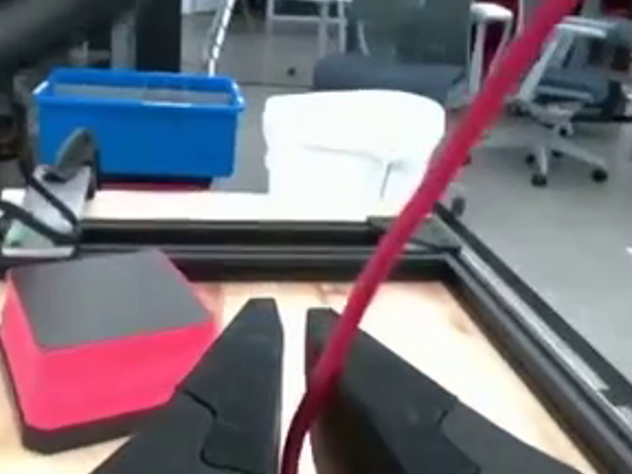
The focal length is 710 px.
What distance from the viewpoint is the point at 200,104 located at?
1823mm

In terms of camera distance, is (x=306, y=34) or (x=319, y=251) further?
(x=306, y=34)

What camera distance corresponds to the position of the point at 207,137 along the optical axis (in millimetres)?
1828

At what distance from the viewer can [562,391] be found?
1.371ft

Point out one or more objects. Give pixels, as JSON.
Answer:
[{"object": "thin red cord", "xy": [486, 121]}]

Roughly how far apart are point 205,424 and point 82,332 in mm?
299

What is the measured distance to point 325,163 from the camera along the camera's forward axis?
154.0cm

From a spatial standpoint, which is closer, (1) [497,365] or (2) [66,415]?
(2) [66,415]

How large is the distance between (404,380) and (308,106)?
159.8cm

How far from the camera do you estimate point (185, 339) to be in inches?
14.34

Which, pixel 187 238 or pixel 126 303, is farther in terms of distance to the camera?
pixel 187 238

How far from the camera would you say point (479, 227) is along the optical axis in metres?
2.767

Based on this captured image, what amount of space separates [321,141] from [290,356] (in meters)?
1.434

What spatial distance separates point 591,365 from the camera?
6.363ft

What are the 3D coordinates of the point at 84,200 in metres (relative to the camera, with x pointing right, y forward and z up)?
(-0.198, 0.585, 0.031)

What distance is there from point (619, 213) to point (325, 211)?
2.699 meters

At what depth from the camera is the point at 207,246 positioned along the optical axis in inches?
21.16

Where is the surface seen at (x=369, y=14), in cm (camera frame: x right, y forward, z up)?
(21.4, 298.8, 93.4)
